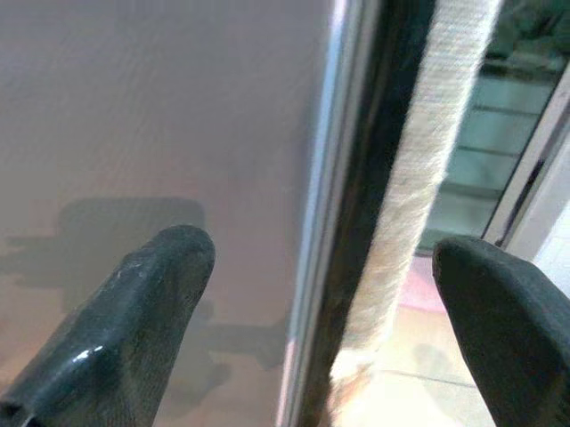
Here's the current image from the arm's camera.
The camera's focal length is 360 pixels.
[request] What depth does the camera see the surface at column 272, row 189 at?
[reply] 11.9 centimeters.
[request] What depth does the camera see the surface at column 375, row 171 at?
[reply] 11.3 centimeters.
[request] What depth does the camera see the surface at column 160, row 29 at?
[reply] 9.3 centimeters.
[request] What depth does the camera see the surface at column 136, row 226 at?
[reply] 13.1 centimeters.
